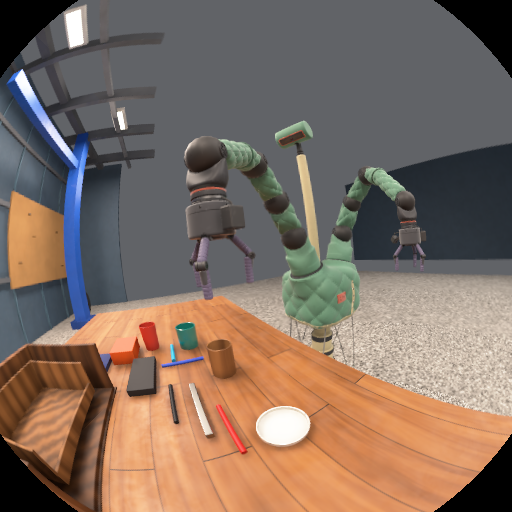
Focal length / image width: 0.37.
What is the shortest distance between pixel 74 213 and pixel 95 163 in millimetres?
2232

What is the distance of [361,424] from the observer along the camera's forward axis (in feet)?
0.673

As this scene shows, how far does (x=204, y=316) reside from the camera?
3.146ft

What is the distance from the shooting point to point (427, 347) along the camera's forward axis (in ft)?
3.856

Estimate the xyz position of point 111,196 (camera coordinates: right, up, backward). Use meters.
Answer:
(-4.455, 1.835, -4.387)

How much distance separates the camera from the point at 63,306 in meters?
2.719

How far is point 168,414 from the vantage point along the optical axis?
0.275 metres

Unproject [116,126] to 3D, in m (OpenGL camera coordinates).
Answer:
(-2.964, 2.752, -2.520)

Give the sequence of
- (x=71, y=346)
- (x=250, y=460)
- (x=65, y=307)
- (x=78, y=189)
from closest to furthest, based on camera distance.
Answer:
(x=250, y=460) < (x=71, y=346) < (x=78, y=189) < (x=65, y=307)

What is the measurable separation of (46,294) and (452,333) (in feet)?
22.101

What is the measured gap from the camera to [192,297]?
4.923 m

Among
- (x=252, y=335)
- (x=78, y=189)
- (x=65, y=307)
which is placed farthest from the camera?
(x=65, y=307)

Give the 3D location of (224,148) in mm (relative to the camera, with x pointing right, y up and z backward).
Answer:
(-56, 190, -291)

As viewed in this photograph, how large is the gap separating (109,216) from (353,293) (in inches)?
245.08

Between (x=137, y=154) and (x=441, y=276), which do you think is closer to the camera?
(x=441, y=276)

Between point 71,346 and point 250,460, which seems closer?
point 250,460

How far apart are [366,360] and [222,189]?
190.7 centimetres

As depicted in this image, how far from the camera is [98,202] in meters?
4.185

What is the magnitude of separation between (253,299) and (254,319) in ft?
11.299

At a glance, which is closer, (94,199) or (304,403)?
(304,403)

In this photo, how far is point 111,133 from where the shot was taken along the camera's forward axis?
266.5cm

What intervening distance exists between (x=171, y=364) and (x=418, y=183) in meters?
9.453

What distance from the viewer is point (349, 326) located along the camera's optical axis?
7.151 ft
